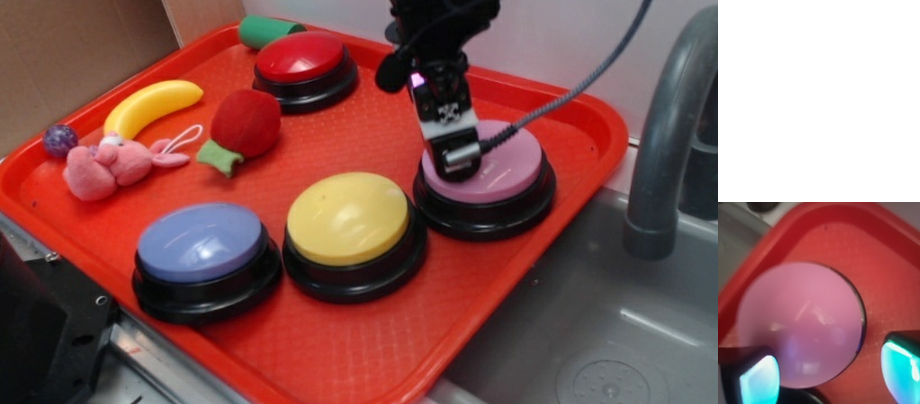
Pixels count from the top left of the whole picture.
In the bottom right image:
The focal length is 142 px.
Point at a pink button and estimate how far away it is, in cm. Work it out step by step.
Location: (800, 323)
Endpoints: (756, 278), (848, 365)
Span in the image = √((848 - 756)² + (365 - 278)²) = 127 px
True span ≈ 7.3 cm
Depth = focal length × true span / span in the image = 142 × 7.3 / 127 = 8.2 cm
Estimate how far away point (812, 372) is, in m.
0.077
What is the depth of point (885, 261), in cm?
11.8
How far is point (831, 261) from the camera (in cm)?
11.7
